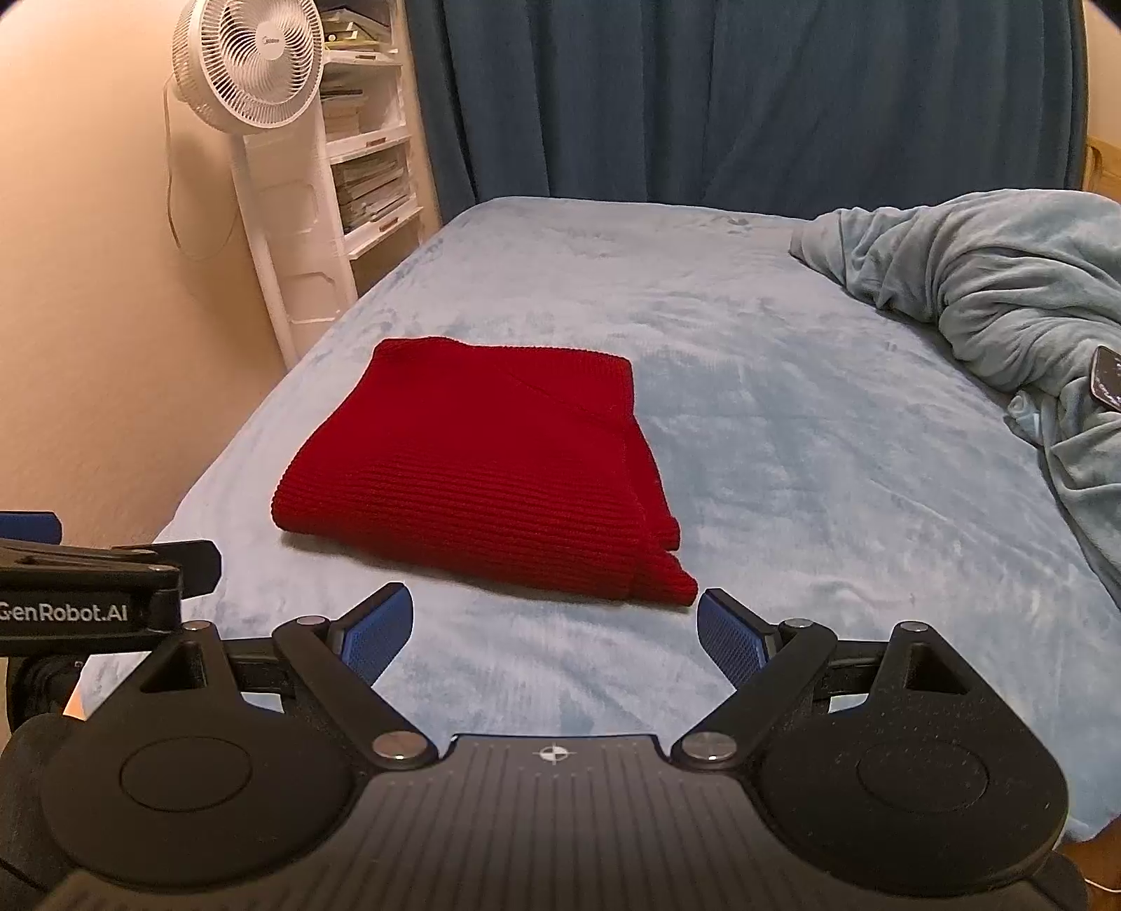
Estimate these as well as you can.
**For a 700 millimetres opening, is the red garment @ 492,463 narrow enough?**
Yes.

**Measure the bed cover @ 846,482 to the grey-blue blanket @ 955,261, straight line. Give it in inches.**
18.3 inches.

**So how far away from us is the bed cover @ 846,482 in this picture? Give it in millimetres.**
459 millimetres.

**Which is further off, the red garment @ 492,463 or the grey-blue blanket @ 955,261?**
The grey-blue blanket.

